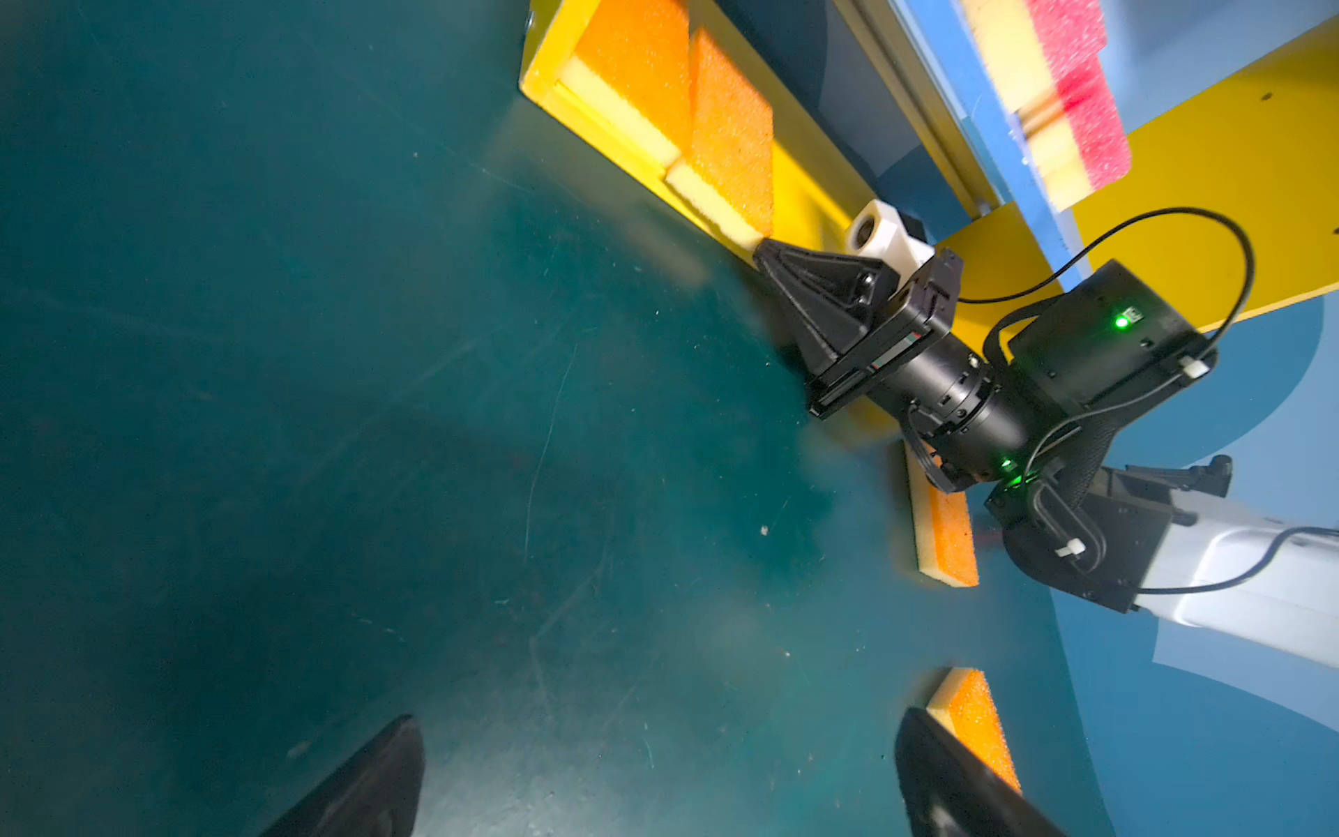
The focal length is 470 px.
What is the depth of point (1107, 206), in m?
0.427
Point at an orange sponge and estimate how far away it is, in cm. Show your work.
Location: (718, 178)
Edges: (719, 228), (720, 48)
Size in pixels = √((720 - 719)² + (228 - 48)²) = 180 px
Actual size ≈ 10.5 cm
Depth = focal length · actual size / size in pixels = 470 · 10.5 / 180 = 27.4 cm
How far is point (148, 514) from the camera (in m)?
0.110
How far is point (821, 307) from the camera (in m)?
0.256
